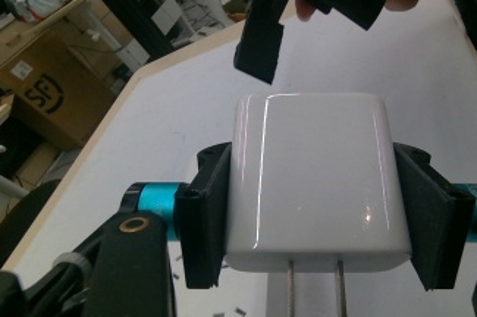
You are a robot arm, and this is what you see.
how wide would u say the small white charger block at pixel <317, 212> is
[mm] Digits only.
48
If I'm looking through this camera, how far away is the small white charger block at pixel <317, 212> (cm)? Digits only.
8.7
